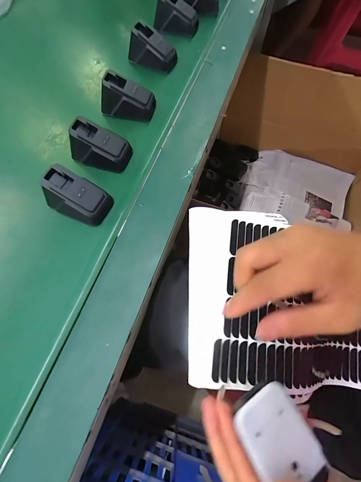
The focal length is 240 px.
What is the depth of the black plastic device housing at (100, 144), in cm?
28.3
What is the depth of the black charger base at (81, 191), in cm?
25.9
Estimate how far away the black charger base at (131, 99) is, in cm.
31.6
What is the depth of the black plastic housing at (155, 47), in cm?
35.5
